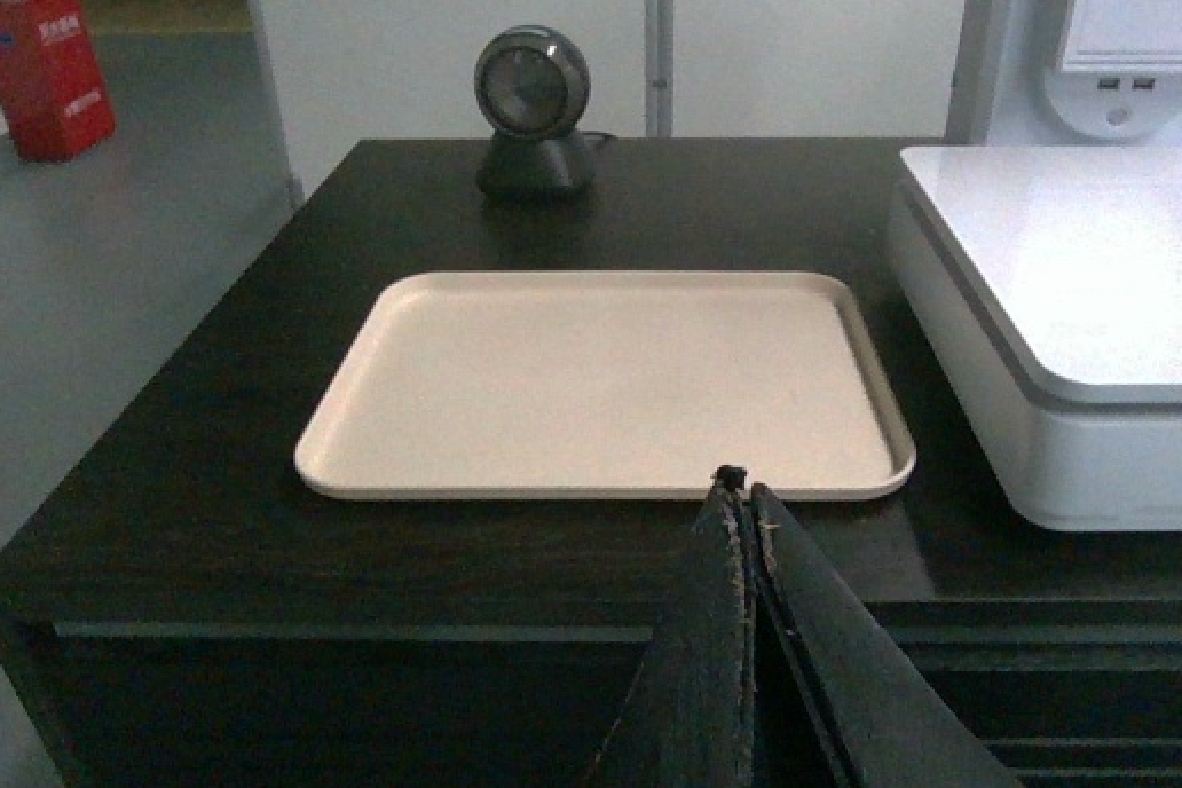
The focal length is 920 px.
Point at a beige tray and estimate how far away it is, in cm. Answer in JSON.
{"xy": [486, 383], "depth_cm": 52.1}
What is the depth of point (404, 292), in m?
0.602
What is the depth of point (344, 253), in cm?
67.2
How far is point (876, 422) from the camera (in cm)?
48.0
